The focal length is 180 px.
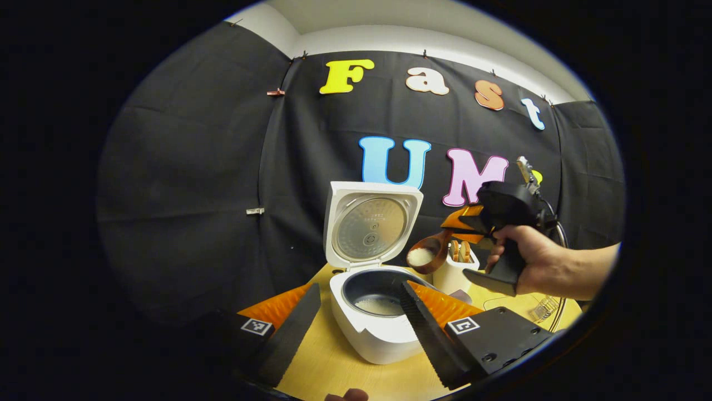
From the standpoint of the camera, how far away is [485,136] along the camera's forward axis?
65.5 centimetres

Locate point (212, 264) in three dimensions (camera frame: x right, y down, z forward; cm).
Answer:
(-62.1, 29.7, 54.0)

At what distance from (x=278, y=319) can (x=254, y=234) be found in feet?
2.809

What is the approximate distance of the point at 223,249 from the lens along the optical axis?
0.611m

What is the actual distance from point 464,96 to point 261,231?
134.9 cm

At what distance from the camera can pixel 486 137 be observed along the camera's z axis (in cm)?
65.4

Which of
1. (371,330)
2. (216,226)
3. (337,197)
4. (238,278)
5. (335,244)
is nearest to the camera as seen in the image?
(371,330)

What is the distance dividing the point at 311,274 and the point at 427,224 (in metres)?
0.681

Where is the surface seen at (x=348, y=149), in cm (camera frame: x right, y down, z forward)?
(-3.3, -28.3, 78.5)

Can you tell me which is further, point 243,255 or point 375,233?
point 243,255

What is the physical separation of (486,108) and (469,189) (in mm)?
533

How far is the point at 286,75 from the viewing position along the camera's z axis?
2.449 feet

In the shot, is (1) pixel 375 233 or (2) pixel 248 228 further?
(2) pixel 248 228

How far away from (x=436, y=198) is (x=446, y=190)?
6.6cm

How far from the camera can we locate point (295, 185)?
84.4cm

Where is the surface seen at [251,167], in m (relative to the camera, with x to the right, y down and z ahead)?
(-0.507, -0.201, 0.746)

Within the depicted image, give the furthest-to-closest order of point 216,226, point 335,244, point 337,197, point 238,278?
point 238,278
point 216,226
point 335,244
point 337,197

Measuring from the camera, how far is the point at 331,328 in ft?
1.153

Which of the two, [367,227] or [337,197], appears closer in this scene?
[337,197]

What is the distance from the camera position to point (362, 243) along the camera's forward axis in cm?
43.9

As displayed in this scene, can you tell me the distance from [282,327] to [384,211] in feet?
1.187

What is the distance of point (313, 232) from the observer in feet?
2.826

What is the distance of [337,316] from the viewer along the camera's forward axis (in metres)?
0.336
